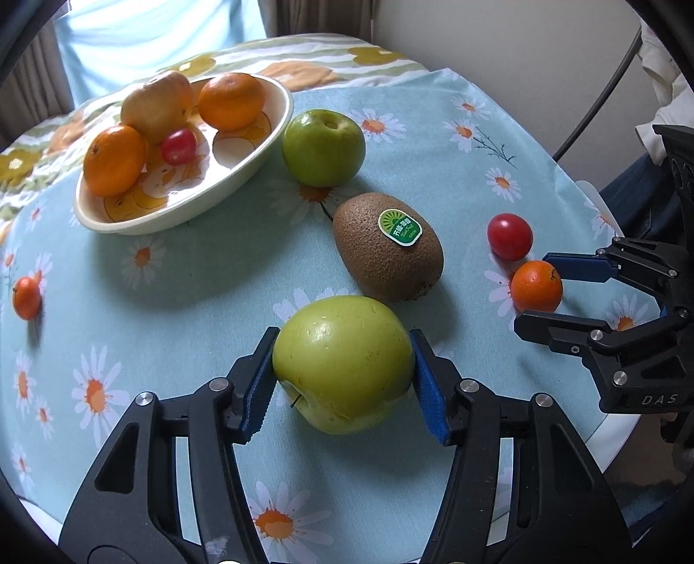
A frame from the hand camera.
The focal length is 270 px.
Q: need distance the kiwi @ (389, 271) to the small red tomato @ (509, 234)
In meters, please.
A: Around 0.089m.
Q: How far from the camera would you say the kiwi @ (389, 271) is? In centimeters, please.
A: Close to 11.6cm.
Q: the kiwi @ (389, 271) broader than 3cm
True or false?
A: True
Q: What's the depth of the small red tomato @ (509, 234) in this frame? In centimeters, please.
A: It's about 14.2cm away.
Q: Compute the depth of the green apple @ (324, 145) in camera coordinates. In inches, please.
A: Looks like 5.4in.
